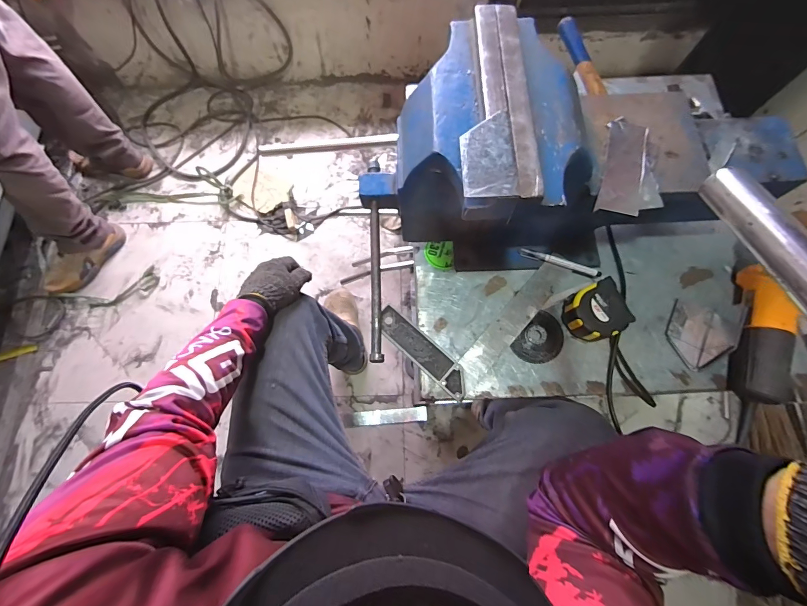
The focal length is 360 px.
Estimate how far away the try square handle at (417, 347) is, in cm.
56.0
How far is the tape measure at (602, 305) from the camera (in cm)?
55.4
